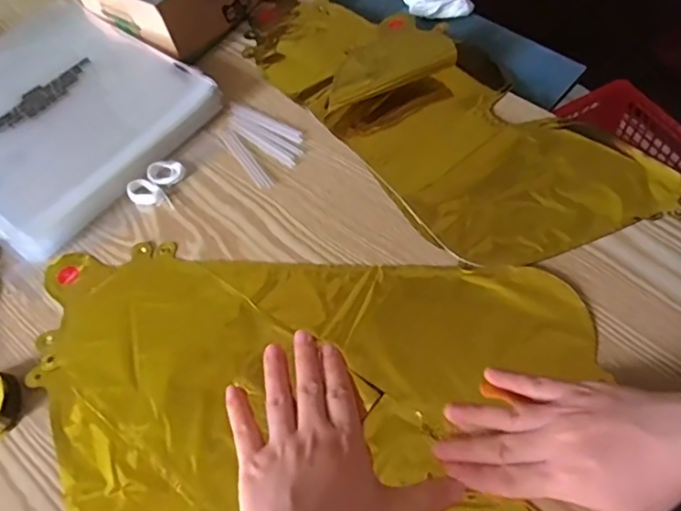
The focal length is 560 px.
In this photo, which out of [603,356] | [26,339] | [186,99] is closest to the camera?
[603,356]

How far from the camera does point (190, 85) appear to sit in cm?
53.0

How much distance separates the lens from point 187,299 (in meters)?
0.437

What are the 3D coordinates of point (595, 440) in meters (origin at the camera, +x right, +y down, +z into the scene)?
(0.147, 0.105, 0.315)

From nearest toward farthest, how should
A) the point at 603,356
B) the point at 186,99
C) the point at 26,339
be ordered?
1. the point at 603,356
2. the point at 26,339
3. the point at 186,99

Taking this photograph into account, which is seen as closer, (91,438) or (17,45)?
(91,438)

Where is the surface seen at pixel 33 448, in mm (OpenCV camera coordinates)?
(-202, 128, 398)

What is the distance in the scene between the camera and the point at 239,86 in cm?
55.3

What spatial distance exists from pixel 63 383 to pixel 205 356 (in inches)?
3.97

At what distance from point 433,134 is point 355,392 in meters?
0.242

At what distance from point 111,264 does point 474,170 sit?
0.304m

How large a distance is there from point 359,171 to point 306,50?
17.4 centimetres

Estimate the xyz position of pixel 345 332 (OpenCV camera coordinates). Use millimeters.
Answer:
(5, 55, 413)

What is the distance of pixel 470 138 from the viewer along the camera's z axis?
48.9 centimetres

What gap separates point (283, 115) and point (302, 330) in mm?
223

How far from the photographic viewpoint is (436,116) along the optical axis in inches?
20.34

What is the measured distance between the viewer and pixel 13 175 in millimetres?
495

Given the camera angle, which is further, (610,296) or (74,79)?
(74,79)

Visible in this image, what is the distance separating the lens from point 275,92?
544 millimetres

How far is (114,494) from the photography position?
1.235ft

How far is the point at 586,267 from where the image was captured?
1.368 ft

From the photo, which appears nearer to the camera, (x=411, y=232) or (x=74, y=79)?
(x=411, y=232)

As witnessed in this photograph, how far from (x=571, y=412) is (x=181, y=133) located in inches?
15.63
